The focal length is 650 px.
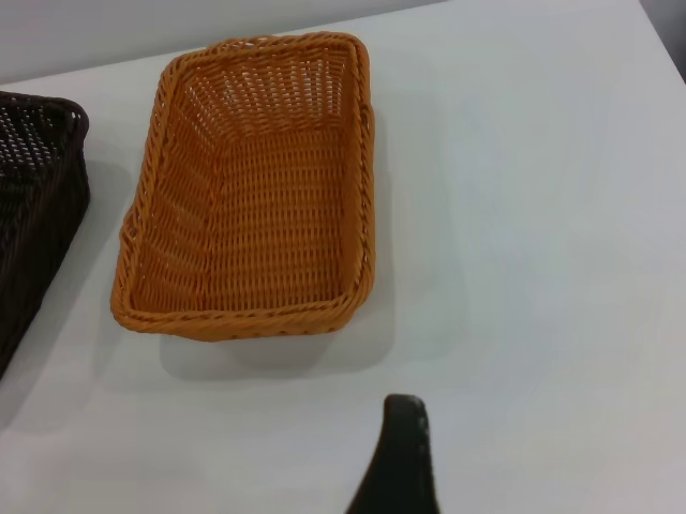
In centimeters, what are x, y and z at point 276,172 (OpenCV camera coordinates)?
(-6.0, -8.8, 63.7)

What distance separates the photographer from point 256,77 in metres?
0.641

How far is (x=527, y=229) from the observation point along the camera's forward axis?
0.554 meters

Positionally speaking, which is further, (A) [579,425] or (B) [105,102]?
(B) [105,102]

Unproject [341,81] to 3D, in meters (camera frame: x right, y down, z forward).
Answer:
(0.004, -0.176, 0.635)

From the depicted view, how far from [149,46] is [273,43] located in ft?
0.854

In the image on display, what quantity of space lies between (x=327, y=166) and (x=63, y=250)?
10.34 inches

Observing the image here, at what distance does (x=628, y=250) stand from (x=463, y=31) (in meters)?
0.304

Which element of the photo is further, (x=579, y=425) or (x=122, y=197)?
(x=122, y=197)

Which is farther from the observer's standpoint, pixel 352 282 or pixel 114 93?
pixel 114 93

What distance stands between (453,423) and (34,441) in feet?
1.076

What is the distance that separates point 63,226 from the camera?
0.617 m

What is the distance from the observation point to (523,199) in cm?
57.1

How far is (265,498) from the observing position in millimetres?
471

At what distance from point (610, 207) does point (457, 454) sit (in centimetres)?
25.0

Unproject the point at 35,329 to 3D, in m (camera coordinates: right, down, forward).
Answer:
(-0.266, 0.059, 0.582)

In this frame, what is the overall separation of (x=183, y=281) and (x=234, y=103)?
20.9cm

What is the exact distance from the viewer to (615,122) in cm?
60.0

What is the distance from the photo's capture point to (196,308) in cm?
55.7

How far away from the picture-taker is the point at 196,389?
0.524 metres

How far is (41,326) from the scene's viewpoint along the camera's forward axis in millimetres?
581
